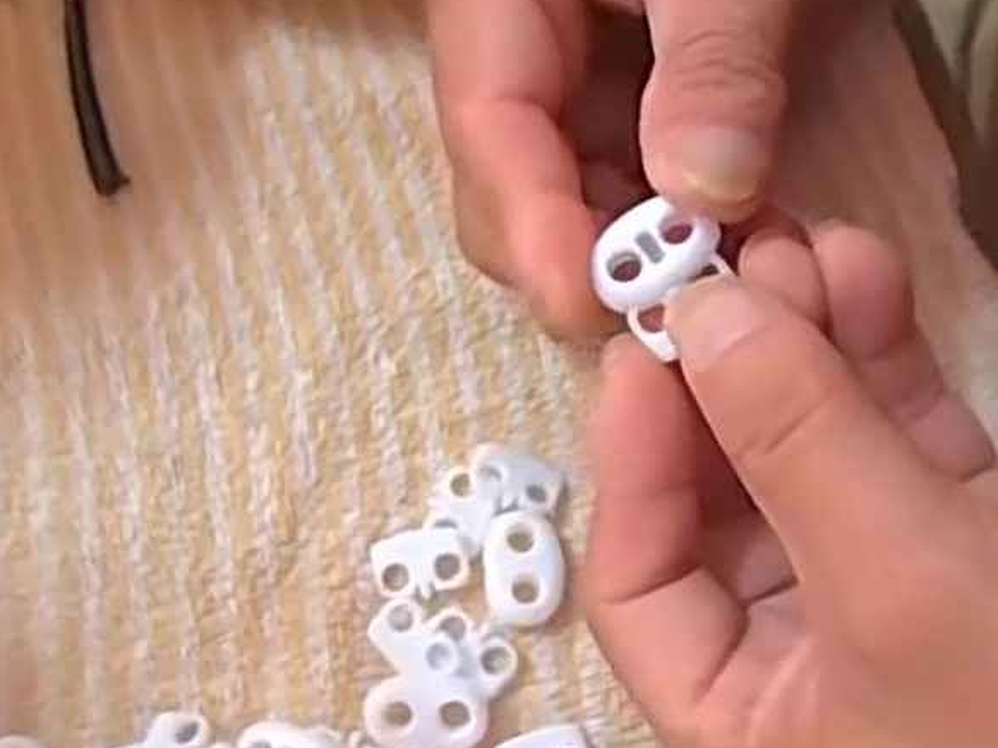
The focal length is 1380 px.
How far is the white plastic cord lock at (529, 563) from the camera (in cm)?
26.6
